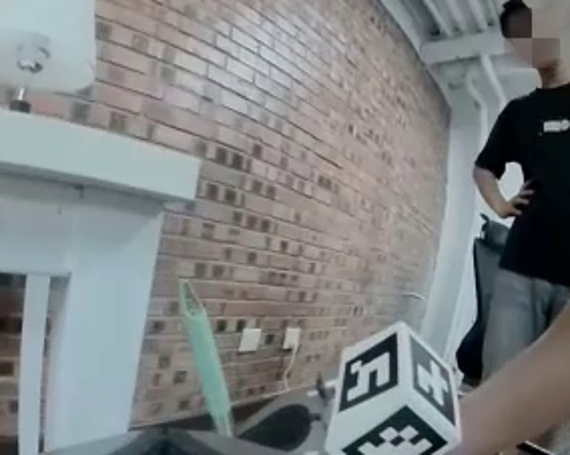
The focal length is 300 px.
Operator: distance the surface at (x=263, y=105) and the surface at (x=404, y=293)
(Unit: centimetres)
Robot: 177.6
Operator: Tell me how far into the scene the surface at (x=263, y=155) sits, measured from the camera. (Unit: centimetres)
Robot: 107.9
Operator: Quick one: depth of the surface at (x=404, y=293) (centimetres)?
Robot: 229.3
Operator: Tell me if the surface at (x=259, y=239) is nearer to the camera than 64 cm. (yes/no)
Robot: no
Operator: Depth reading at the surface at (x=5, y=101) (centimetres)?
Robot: 46.3
